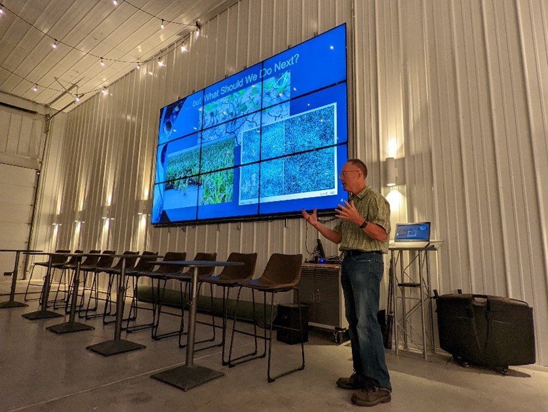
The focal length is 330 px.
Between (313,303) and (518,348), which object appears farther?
(313,303)

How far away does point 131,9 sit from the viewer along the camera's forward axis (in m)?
6.46

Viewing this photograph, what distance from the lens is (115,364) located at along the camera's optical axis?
2791 millimetres

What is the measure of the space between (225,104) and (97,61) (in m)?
4.73

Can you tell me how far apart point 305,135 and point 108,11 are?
5065 millimetres

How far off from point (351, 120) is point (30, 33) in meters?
7.64

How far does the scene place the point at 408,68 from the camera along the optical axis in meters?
3.98

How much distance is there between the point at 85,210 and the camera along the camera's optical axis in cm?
934

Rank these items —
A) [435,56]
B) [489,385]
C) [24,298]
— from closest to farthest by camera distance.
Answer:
[489,385], [435,56], [24,298]

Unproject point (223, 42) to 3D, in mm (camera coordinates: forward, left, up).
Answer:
(6379, 986, 3182)

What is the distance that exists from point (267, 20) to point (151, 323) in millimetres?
5198

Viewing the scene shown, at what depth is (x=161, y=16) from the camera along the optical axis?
6656 mm

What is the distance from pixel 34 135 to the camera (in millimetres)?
11047

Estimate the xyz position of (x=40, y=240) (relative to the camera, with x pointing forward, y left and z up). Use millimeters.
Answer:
(10719, 7604, -1134)

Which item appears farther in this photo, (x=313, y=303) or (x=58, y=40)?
(x=58, y=40)

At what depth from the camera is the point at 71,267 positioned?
5605 millimetres

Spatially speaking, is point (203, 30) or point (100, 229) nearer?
point (203, 30)

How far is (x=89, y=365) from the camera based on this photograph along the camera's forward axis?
276cm

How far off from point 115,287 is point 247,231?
4.32 m

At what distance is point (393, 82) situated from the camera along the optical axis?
4.08 meters

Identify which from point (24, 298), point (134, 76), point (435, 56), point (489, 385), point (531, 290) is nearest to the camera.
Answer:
point (489, 385)

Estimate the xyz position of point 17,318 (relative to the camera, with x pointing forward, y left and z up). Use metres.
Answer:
(4.59, 3.59, -1.58)

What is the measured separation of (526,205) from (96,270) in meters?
5.71
